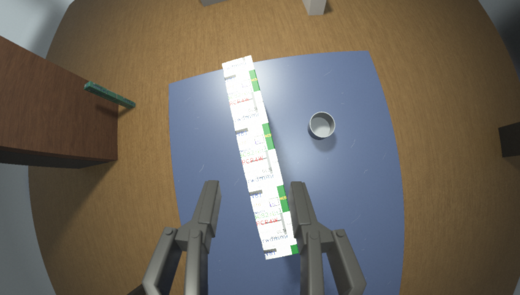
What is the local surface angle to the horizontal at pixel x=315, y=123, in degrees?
around 0 deg

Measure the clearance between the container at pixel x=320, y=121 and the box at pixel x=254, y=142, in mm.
around 77 millimetres

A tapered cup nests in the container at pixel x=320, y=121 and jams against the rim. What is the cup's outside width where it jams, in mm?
around 49 millimetres

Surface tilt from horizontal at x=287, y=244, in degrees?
around 0 deg

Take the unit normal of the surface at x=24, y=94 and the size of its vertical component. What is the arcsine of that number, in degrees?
around 0 deg

